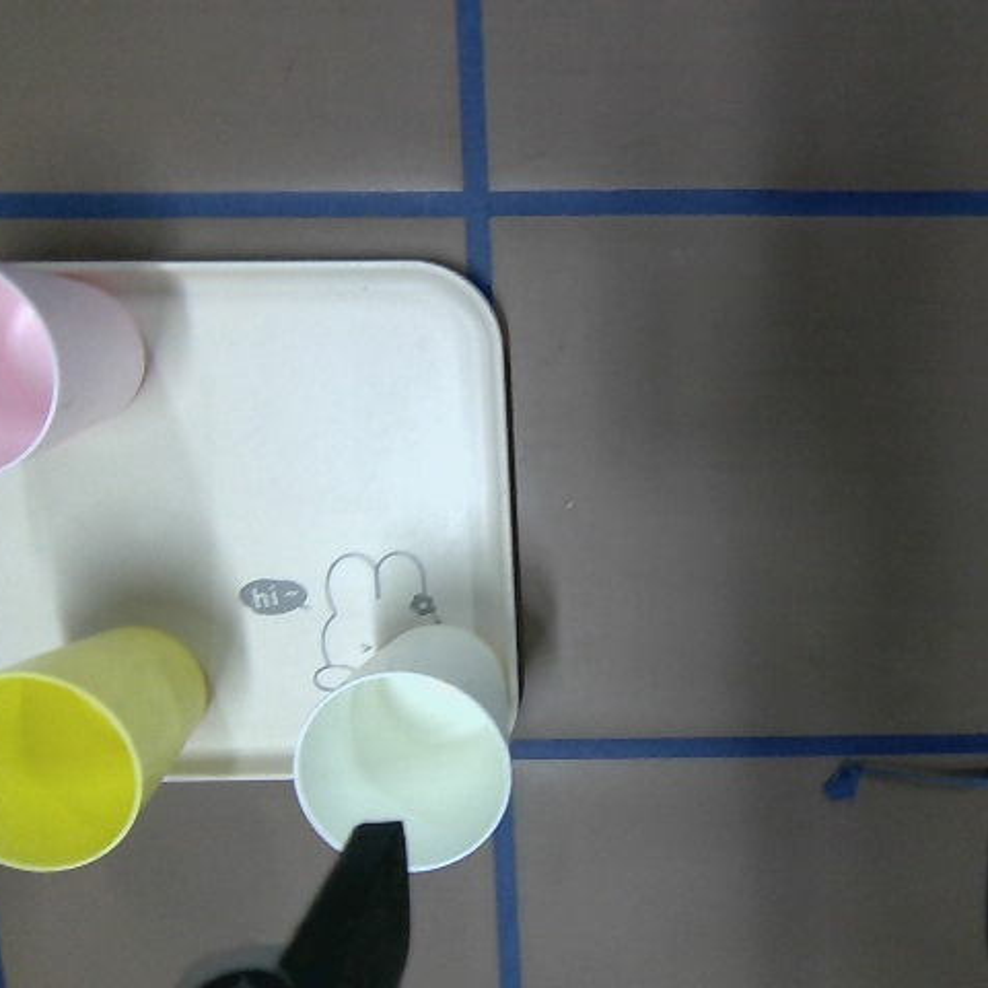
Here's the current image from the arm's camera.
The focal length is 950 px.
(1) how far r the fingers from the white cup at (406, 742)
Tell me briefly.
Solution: Roughly 11.3 inches.
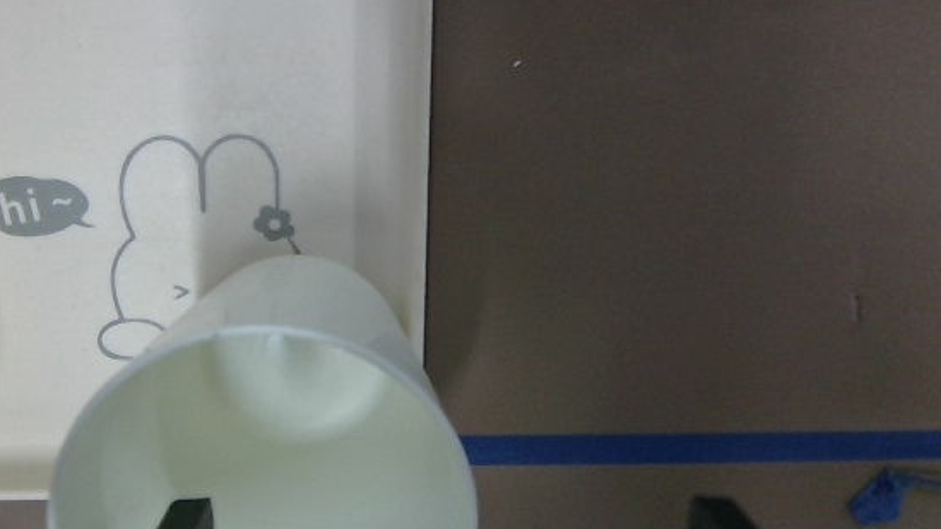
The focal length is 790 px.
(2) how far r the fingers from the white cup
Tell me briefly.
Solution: Roughly 3.2 inches.
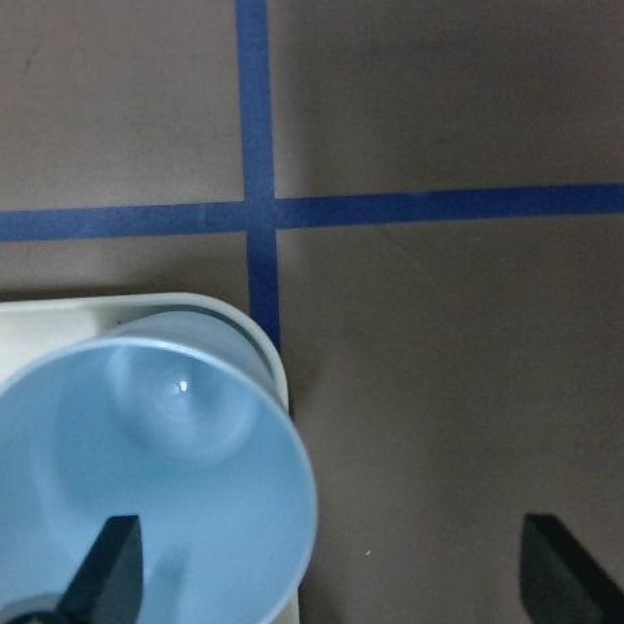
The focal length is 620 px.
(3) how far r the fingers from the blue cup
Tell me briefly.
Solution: Roughly 3.0 inches.
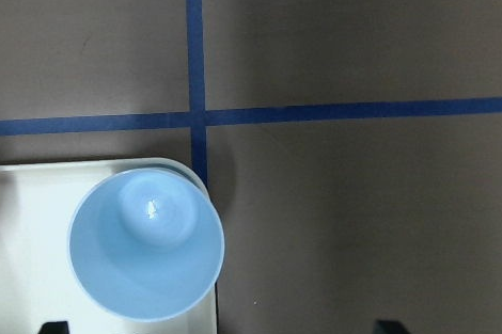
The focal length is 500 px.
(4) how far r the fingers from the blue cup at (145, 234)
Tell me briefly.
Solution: Roughly 6.5 inches.
